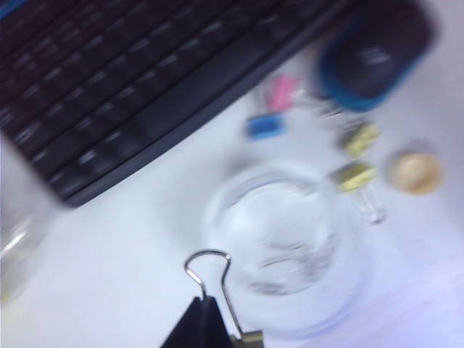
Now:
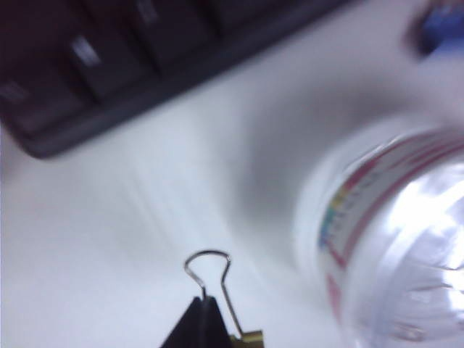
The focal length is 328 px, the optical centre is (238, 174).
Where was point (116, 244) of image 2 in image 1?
[107, 253]
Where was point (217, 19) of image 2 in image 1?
[145, 135]
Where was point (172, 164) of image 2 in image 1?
[134, 205]
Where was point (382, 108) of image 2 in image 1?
[238, 165]
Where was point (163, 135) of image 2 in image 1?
[128, 190]
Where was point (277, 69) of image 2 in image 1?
[183, 152]
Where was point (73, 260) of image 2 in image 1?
[84, 265]
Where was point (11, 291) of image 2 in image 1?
[49, 288]
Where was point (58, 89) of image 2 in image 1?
[74, 174]
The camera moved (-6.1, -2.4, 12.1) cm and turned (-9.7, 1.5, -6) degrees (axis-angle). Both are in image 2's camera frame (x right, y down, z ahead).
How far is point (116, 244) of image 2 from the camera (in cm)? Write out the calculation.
Same point in image 1: (107, 253)
Lens distortion: small
With the camera's turn undone = (107, 253) rotated by (9.7, -1.5, 6) degrees = (95, 182)
Parallax in y = 182 - 244 = -62 px
Pixels from centre = 182 - 174 = 8 px
Depth = (focal length * move down - pixels from centre * move ahead) / parallax = (328 * (-2.4) - 8 * 12.1) / (-62) = (-787.2 - 96.8) / (-62) = -884 / (-62) = 14.3 cm
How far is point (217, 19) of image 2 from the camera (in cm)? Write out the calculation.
Same point in image 1: (145, 135)
Lens distortion: small
With the camera's turn undone = (145, 135) rotated by (9.7, -1.5, 6) degrees = (140, 66)
Parallax in x = 140 - 217 = -77 px
Pixels from centre = 140 - 238 = -98 px
Depth = (focal length * move right - pixels from centre * move ahead) / parallax = (328 * (-6.1) - (-98) * 12.1) / (-77) = (-2000.8 - (-1185.8)) / (-77) = -815 / (-77) = 10.6 cm
